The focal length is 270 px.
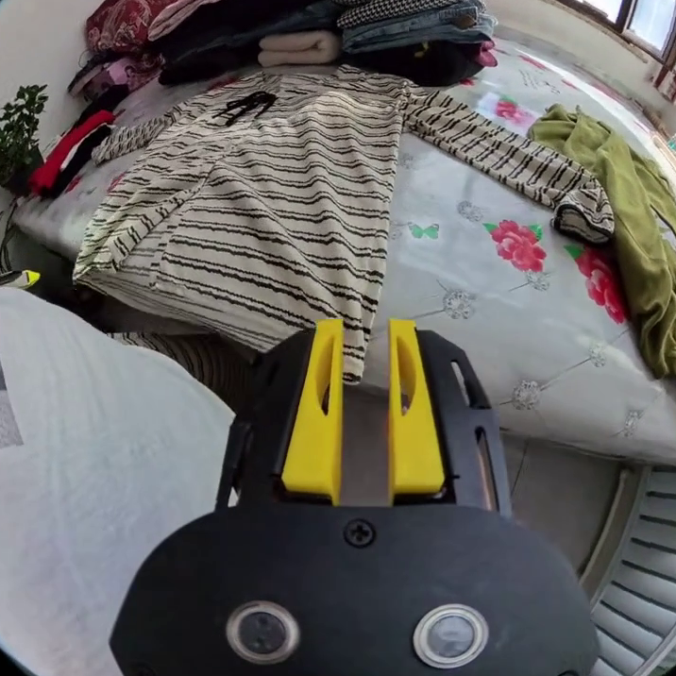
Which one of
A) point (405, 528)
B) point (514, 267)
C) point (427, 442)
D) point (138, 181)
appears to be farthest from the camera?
point (138, 181)

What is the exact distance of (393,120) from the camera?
308 mm

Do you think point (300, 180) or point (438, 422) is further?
point (300, 180)

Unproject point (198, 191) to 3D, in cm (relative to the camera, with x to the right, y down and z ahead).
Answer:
(-19.8, -20.3, 31.2)

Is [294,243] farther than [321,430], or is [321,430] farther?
[294,243]

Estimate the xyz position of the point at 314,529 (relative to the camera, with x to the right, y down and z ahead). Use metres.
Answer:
(-0.005, 0.039, 0.047)

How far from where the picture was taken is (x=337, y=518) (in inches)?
1.90

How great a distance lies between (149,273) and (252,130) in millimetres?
267

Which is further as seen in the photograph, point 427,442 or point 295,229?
point 295,229

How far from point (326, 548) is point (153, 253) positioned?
37.3cm

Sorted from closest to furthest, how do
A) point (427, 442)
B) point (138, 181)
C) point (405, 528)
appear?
1. point (405, 528)
2. point (427, 442)
3. point (138, 181)

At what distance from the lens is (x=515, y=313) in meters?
0.225

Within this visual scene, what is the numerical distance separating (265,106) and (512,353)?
0.541 meters

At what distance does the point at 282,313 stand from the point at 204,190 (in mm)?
232

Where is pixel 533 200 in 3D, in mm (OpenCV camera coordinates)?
(259, -181, 265)

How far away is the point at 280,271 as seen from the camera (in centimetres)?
25.8

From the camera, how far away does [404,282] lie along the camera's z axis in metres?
0.244

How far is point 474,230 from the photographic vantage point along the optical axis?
25.6cm

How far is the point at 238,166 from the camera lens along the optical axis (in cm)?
31.3

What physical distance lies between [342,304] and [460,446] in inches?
7.41

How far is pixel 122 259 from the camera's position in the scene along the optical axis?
11.82 inches

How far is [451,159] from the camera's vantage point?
293 millimetres

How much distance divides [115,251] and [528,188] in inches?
22.90
